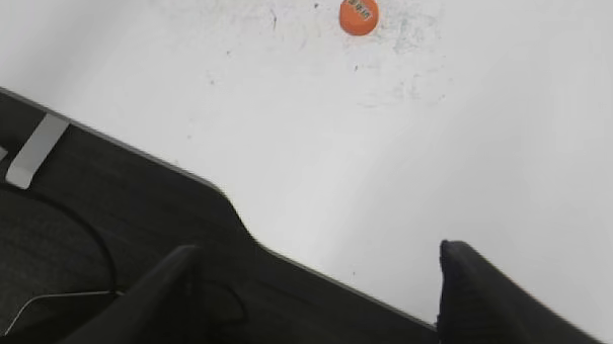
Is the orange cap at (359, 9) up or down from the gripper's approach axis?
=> up
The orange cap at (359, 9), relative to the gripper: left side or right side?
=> right
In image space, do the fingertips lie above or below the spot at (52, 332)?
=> above
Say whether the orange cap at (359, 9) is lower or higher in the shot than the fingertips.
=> higher
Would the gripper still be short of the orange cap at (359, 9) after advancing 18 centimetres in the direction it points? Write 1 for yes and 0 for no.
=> 1
